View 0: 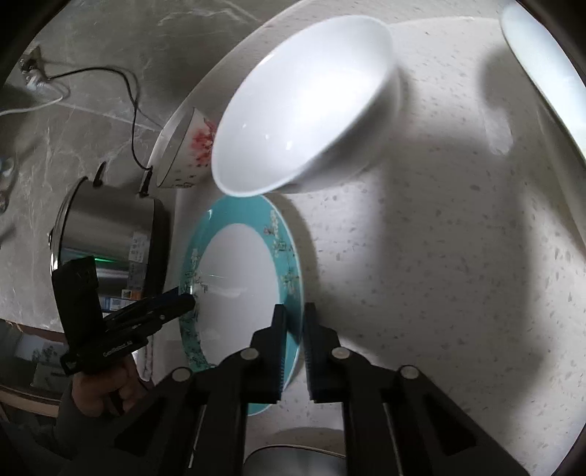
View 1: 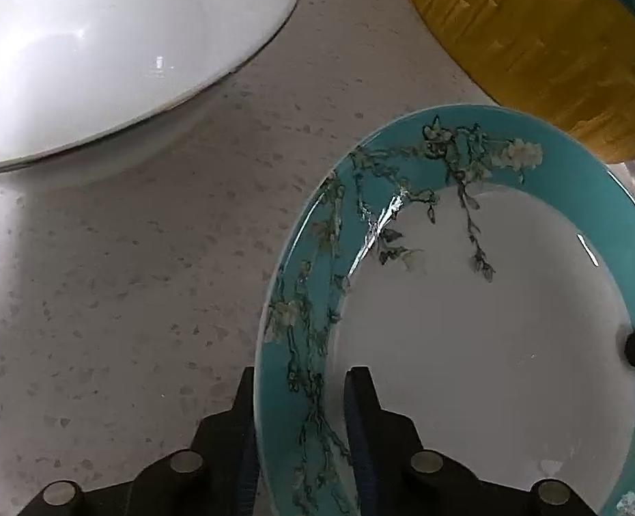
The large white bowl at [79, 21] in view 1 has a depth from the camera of 14.2 cm.
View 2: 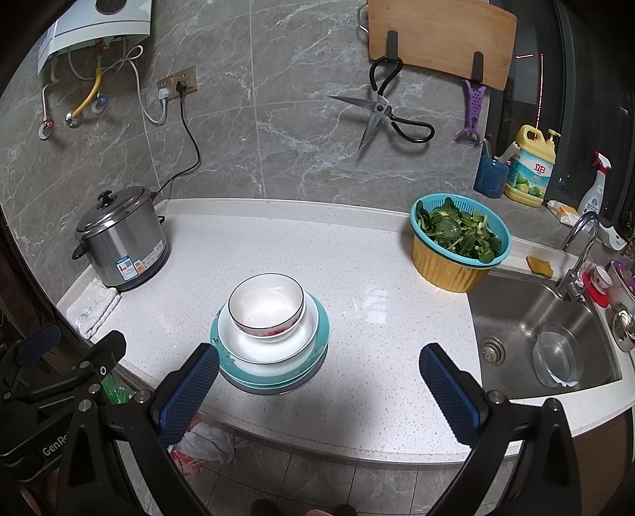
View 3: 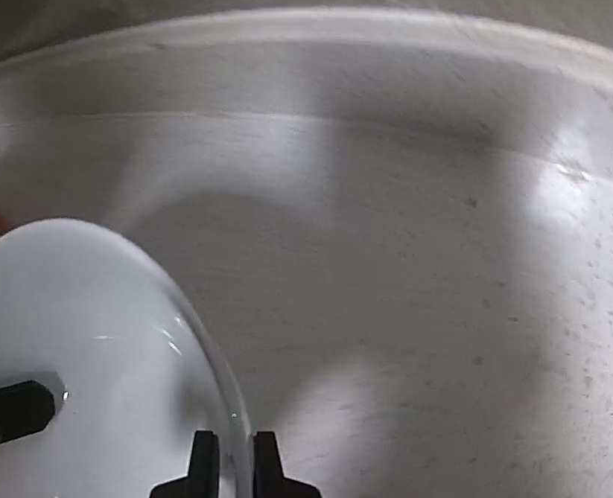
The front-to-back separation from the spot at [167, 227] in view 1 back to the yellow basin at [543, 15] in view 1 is 2.5 cm.
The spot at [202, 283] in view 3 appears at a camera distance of 23.7 cm.
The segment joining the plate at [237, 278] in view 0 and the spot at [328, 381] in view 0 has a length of 14.0 cm.
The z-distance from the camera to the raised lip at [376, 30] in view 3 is 20.0 cm.
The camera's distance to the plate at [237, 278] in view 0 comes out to 19.4 cm.
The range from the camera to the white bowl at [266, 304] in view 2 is 40.7 cm.
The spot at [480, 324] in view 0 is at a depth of 7.7 cm.
